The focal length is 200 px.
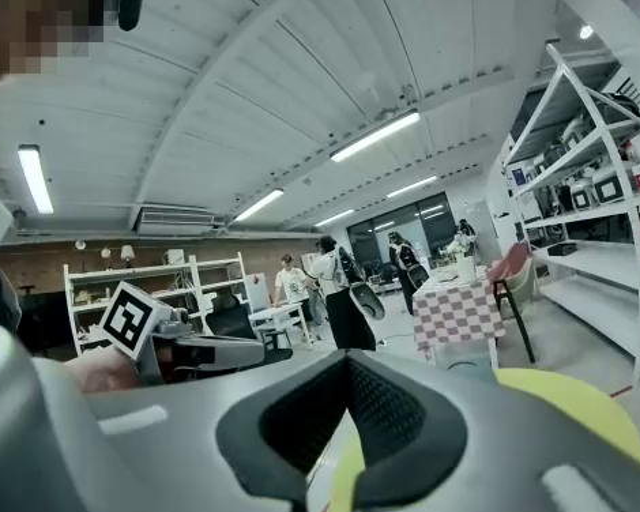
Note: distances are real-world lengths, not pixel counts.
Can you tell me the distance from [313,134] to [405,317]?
10.809 ft

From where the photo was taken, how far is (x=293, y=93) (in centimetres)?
172.8

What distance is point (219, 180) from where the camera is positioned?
2990 millimetres

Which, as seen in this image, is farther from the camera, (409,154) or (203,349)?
(409,154)

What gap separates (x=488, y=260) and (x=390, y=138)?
4036 millimetres

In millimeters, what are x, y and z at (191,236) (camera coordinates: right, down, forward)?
(-2683, -391, 3971)

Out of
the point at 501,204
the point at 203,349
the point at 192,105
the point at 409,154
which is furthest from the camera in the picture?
the point at 501,204

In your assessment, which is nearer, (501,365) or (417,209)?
(501,365)

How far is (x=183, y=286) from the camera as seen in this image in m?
3.54

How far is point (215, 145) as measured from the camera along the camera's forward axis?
2.20m

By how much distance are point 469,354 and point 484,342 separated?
259mm

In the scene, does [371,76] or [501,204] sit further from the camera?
[501,204]

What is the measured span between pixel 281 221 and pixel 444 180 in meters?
4.48

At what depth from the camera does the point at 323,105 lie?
6.475 feet

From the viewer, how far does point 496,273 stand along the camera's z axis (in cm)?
204.3

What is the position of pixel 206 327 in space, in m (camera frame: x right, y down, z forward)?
(-1.924, 1.193, 3.196)

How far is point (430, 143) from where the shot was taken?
309.8 cm

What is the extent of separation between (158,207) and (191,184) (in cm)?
71.2

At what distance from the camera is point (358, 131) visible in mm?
2528

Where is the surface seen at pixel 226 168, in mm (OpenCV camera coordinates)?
(-1371, -1249, 2737)

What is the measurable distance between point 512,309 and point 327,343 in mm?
2787

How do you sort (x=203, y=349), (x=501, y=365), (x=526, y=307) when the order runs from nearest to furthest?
(x=203, y=349)
(x=501, y=365)
(x=526, y=307)

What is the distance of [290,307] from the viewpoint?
3.16 meters
